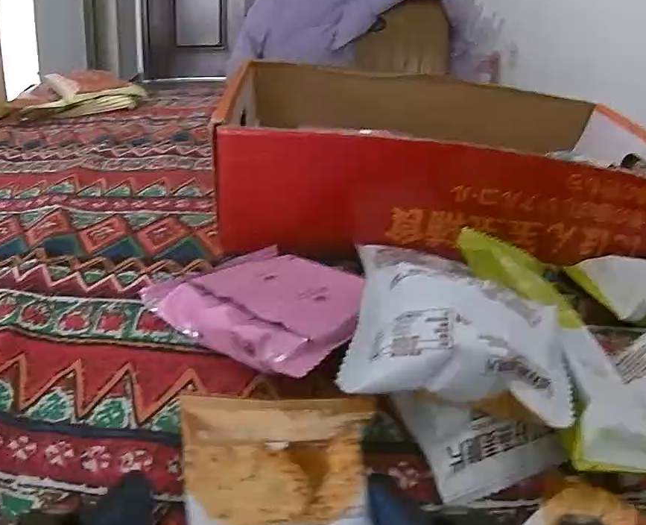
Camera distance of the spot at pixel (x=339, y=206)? about 28.0 cm
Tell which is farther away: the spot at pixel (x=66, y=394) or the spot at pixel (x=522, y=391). the spot at pixel (x=66, y=394)
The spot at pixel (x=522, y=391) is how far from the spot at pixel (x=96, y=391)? about 15.0 cm
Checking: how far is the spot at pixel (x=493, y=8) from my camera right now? about 202.1 cm
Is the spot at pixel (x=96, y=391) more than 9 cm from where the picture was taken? yes
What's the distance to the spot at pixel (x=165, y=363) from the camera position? about 21.2 cm
